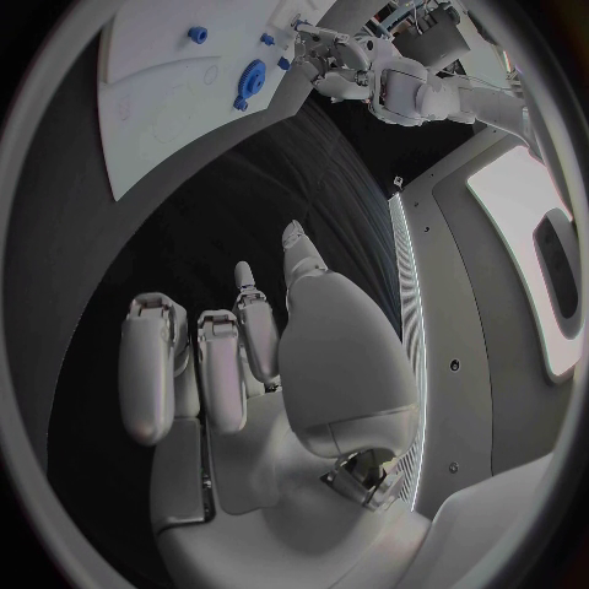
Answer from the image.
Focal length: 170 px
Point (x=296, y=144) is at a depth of 105.9cm.
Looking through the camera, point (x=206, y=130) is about 19.8cm away.
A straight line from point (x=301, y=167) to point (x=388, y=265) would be 122.6cm long.
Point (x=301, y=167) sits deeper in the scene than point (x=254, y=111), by 70.9cm.
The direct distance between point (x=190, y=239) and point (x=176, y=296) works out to 15.7cm.
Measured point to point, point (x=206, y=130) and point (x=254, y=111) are 15.7cm apart.
